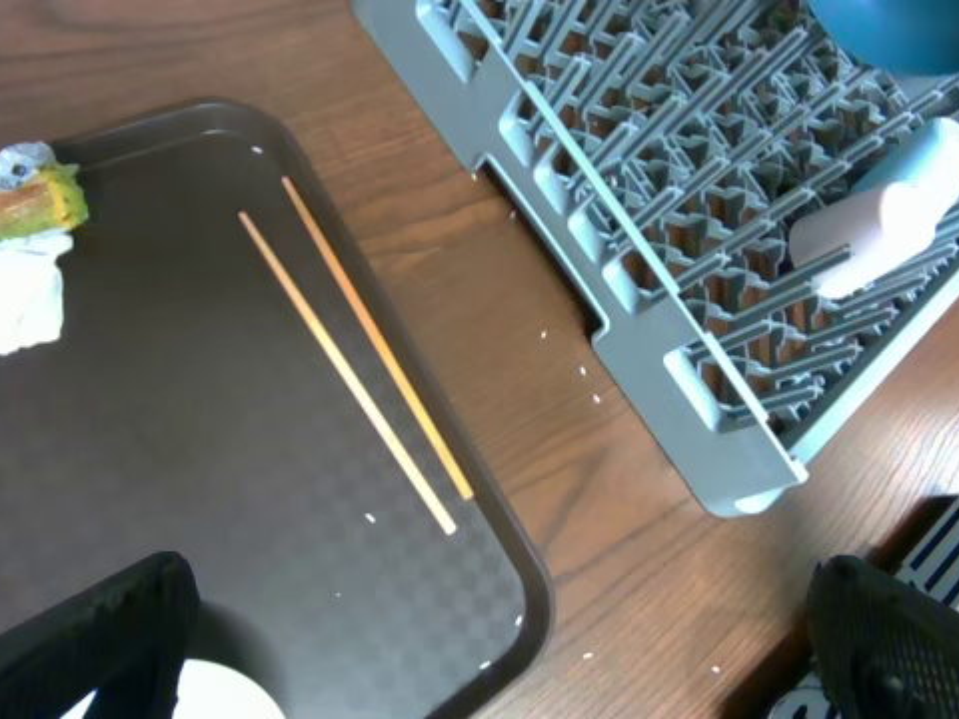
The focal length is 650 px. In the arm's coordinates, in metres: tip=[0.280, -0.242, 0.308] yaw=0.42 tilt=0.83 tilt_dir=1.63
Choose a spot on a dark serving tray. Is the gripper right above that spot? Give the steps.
Dark serving tray: pixel (168, 432)
Where the gripper would land: (308, 570)
Gap right in the picture: about -0.084 m
Gap up in the picture: about 0.074 m
Picture right, in the arm's axes = (cos(yaw), sin(yaw)) = (cos(0.42), sin(0.42)) = (0.913, 0.408)
Picture up, in the arm's axes = (-sin(yaw), cos(yaw)) = (-0.408, 0.913)
Move = gap right * picture right + gap up * picture up = -0.084 * (0.913, 0.408) + 0.074 * (-0.408, 0.913) = (-0.107, 0.033) m
Goal = tip + move = (0.280, -0.242) + (-0.107, 0.033) = (0.173, -0.209) m
Distance to move = sqrt((-0.107)^2 + 0.033^2) = 0.112 m
Lined up (within 0.02 m)? 0.112 >= 0.02, so no
